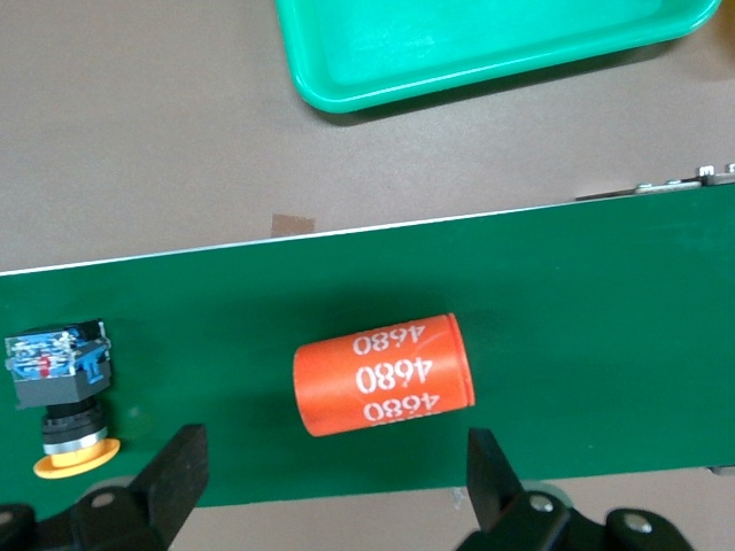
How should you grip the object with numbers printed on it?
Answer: Gently, across its curved sides
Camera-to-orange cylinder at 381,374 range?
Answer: About 7.4 inches
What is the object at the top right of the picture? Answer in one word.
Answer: Tray
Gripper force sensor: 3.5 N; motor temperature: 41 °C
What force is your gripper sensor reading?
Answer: 3.5 N
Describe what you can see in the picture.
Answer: An orange cylinder printed with 4680 and a yellow-capped push button lie on a green conveyor-like surface, with a green tray above and black gripper fingers below.
